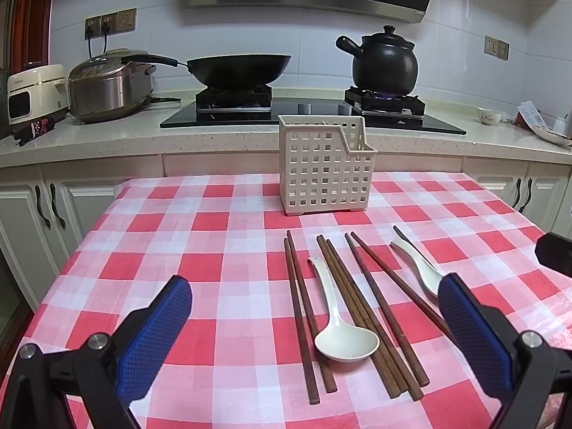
Q: Given a maximum jaw aperture of 0.2 m, is the perforated cream plastic basket at pixel (325, 157) too wide to be grasped between the jaws? Answer yes or no.
A: no
Q: To get the wok over to the black pot at pixel (384, 65), would it have to go right or left in the image?
A: right
Q: Suppose the wok doesn't move. Would the perforated cream plastic basket at pixel (325, 157) have to travel farther from the camera or closer to the camera to reach it?
A: farther
